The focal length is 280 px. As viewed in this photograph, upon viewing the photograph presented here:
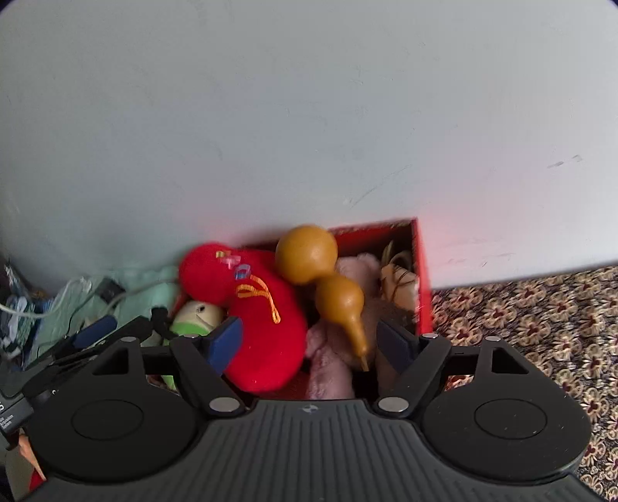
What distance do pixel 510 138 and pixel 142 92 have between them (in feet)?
1.158

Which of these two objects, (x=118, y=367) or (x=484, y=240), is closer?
(x=118, y=367)

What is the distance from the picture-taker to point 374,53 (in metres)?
0.170

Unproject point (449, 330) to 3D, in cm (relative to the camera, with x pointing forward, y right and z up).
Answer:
(29.7, 16.3, -8.2)

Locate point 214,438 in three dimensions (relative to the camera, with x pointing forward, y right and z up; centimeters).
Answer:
(4.6, -1.9, -3.5)

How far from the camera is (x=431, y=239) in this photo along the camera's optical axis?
29.0 cm

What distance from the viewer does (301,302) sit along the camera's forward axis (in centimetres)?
27.9

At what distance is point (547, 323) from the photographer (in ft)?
0.775

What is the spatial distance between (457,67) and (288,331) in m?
0.266

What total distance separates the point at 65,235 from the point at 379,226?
586 millimetres

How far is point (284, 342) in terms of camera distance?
0.795 feet

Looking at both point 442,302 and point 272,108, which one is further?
point 442,302

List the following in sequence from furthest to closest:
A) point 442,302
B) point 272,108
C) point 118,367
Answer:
1. point 442,302
2. point 272,108
3. point 118,367

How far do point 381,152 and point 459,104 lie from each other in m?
0.083

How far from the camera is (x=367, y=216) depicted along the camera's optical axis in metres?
0.287

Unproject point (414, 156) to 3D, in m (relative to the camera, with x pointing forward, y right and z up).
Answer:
(0.228, 0.093, 0.092)

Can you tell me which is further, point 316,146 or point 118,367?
point 316,146

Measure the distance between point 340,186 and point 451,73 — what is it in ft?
0.489

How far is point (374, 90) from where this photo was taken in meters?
0.193

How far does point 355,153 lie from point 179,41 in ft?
0.637

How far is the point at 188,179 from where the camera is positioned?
0.951 feet

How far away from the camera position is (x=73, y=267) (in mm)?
517

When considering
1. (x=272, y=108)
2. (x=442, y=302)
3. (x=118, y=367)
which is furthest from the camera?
(x=442, y=302)
